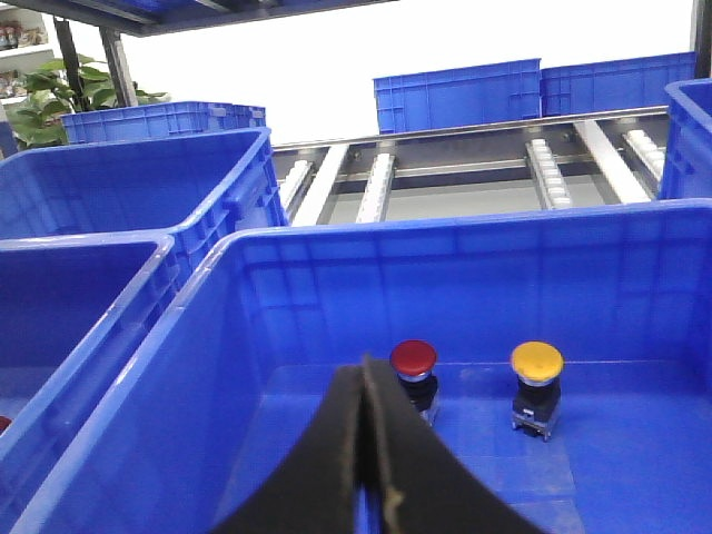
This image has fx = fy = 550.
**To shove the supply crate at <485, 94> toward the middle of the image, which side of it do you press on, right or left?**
Right.

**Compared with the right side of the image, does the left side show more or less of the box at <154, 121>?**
More.

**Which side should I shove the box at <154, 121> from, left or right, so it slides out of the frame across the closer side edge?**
Right.

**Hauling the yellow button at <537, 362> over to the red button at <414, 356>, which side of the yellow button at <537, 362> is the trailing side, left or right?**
Right.

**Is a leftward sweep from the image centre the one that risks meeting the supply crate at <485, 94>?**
No.

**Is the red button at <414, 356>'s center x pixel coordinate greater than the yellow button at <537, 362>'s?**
No.

